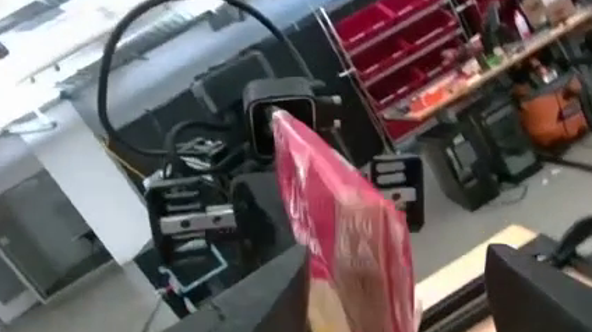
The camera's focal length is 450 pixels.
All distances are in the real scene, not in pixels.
range point 0,216 to point 76,85 = 5.1 ft.
point 584,43 → point 49,84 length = 16.5 ft.
how much farther point 76,85 is than point 584,43 = 5.8 ft.
deeper of point 499,120 and point 7,239 = Point 7,239.
point 584,163 depth (from camera) = 8.4 ft.
